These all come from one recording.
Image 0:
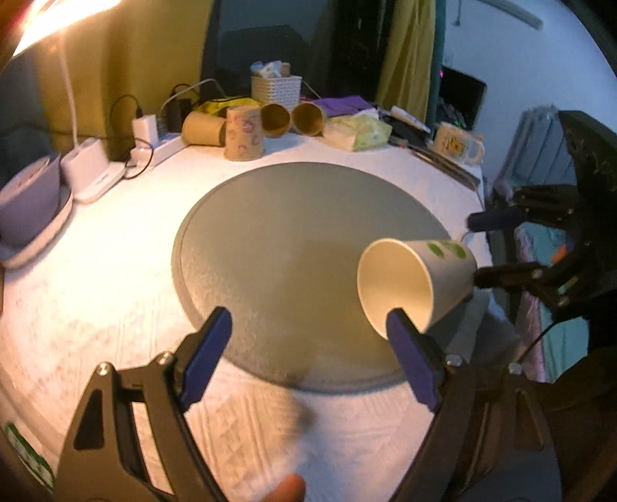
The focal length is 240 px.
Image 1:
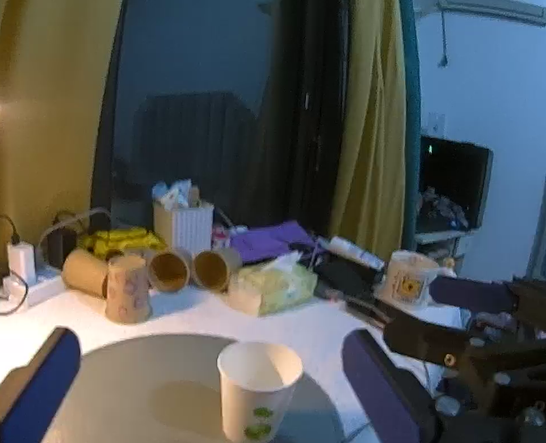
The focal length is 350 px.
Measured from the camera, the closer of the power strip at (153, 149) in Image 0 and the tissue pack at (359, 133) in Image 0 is the power strip.
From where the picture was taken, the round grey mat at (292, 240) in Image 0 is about 23 cm away.
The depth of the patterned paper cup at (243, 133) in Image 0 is 32 cm.
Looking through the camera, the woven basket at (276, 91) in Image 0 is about 45 cm away.
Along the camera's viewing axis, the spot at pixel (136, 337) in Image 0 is 14 cm out.
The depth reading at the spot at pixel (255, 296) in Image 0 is 18 cm.
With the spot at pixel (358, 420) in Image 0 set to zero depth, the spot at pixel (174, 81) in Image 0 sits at 19 cm.
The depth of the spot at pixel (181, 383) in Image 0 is 6 cm.
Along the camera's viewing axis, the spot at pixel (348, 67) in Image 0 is 88 cm out.
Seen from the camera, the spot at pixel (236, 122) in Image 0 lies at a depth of 31 cm.
